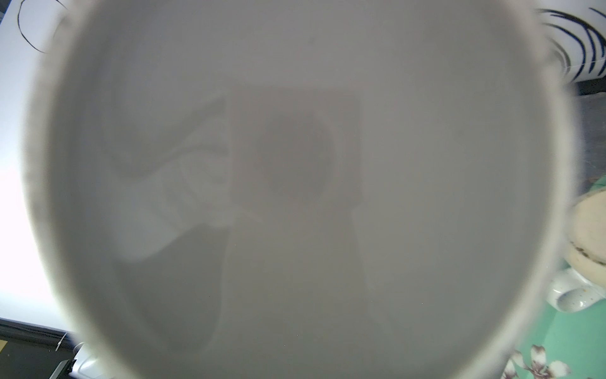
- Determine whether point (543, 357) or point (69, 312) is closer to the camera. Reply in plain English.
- Point (69, 312), by the look of it.
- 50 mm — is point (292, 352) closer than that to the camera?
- no
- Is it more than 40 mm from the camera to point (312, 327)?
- yes
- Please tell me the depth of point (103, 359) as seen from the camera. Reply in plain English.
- I'd estimate 128 mm.
